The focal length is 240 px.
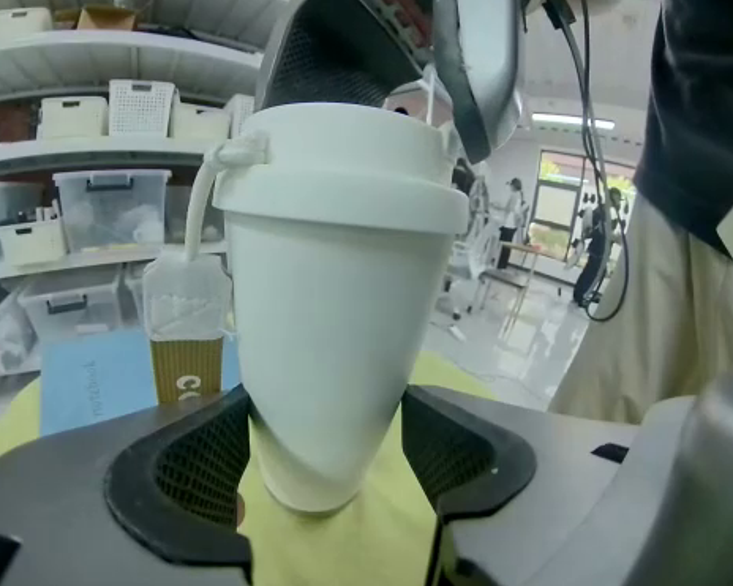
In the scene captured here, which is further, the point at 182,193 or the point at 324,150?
the point at 182,193

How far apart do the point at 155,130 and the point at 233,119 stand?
0.34 meters

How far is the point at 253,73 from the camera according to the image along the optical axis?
78.3 cm

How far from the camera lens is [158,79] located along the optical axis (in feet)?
2.19

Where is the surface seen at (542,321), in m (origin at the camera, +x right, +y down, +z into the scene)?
(1.883, 0.324, 2.347)

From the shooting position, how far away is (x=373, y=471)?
0.17 m

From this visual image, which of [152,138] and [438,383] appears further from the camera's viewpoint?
[152,138]

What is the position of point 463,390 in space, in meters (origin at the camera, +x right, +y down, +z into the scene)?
(0.117, 0.116, 0.275)

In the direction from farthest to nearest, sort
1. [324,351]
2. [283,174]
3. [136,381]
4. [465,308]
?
[465,308] → [136,381] → [324,351] → [283,174]

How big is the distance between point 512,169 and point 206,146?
4787 millimetres

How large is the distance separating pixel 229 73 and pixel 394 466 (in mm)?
1473

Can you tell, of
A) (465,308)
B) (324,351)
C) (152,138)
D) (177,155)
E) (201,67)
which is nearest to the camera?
(324,351)

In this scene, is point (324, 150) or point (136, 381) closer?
point (324, 150)

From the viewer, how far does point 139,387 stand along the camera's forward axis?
14.9 centimetres

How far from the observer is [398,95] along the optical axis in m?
1.96

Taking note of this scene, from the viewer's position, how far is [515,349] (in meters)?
1.80

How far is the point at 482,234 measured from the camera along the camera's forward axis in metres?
1.93

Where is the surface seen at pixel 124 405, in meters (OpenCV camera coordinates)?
(-0.194, 0.100, 0.129)

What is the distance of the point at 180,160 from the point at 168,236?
520 mm

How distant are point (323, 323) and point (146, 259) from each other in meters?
1.17

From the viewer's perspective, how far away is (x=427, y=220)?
0.208 feet

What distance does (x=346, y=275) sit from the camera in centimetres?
6.3

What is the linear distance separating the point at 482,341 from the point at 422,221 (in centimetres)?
203.8
